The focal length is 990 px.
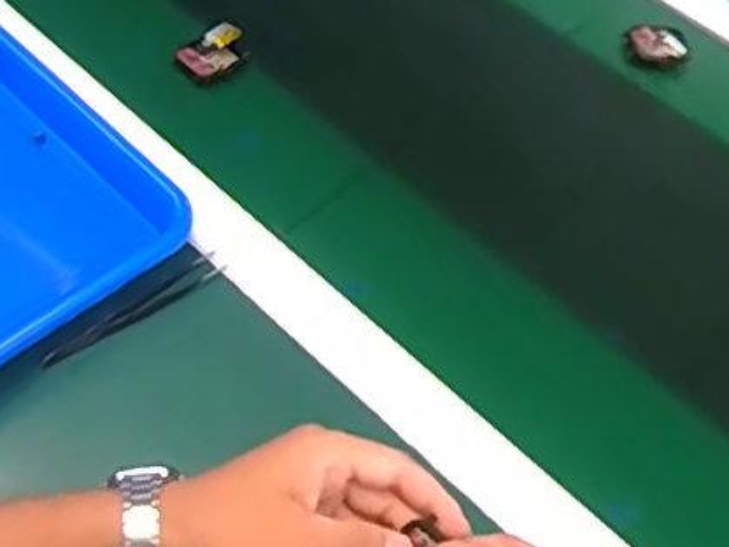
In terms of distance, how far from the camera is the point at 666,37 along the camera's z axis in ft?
2.403

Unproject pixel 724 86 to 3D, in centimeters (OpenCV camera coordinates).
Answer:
(26.6, -13.8, 73.7)

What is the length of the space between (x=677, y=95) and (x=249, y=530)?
1.639ft

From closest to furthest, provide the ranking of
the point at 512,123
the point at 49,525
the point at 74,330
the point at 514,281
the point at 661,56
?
the point at 49,525 < the point at 74,330 < the point at 514,281 < the point at 661,56 < the point at 512,123

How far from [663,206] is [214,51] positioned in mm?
364

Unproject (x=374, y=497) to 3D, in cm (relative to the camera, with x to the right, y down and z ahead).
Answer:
(0.4, 10.3, 45.6)

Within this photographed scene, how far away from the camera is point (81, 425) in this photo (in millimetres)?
548

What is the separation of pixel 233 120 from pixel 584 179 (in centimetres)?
30.1

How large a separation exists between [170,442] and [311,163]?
20.0cm

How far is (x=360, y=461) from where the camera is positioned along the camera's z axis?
1.432 feet

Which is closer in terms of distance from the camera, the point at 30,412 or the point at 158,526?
the point at 158,526

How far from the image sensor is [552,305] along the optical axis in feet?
1.954

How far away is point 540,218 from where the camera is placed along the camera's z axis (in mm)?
831

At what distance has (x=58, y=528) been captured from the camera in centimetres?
41.1

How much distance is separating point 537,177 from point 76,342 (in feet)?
1.446

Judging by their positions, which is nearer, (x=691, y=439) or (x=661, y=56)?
(x=691, y=439)

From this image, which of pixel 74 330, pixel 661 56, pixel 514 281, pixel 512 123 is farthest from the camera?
pixel 512 123

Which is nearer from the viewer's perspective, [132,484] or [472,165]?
[132,484]

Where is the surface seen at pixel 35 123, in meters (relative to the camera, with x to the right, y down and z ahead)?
(-0.205, -0.094, 0.609)

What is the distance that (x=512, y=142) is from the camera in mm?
840

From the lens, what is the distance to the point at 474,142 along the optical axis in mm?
857

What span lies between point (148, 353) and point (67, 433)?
63 millimetres

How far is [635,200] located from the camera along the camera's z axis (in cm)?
78.6
